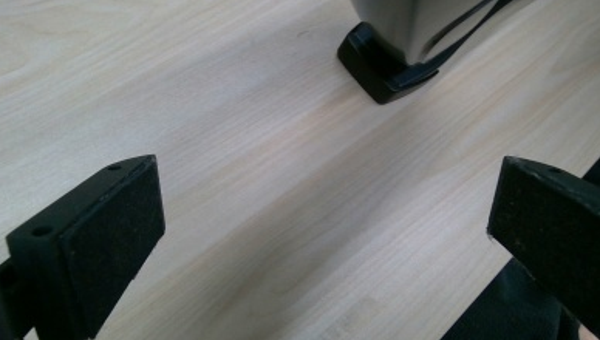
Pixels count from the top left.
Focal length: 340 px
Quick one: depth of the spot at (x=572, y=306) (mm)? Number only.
72
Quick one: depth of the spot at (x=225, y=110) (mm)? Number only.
178
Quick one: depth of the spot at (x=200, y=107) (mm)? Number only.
176
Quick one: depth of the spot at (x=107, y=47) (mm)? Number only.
174
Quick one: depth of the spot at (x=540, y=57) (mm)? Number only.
244
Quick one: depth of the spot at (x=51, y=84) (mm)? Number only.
162
